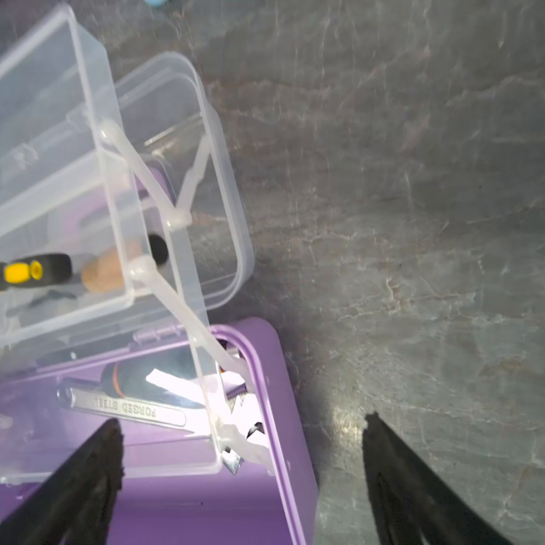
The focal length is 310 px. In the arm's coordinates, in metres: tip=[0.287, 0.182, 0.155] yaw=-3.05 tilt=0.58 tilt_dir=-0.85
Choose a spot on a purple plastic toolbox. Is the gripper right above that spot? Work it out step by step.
Purple plastic toolbox: pixel (251, 506)
Where the gripper would land: (309, 338)
Offset right in the picture ≈ -0.046 m
Offset up in the picture ≈ -0.134 m
Picture right, in the arm's axes = (cos(yaw), sin(yaw)) = (cos(-3.05), sin(-3.05)) = (-0.996, -0.091)
Picture up, in the arm's axes = (-sin(yaw), cos(yaw)) = (0.091, -0.996)
Move = offset right × picture right + offset up × picture up = -0.046 × (-0.996, -0.091) + (-0.134) × (0.091, -0.996) = (0.034, 0.138) m
Target = tip + move = (0.287, 0.182) + (0.034, 0.138) = (0.321, 0.320) m
Length of the move = √(0.034² + 0.138²) = 0.142 m
Lined up (within 0.02 m)? 0.142 ≥ 0.02, so no
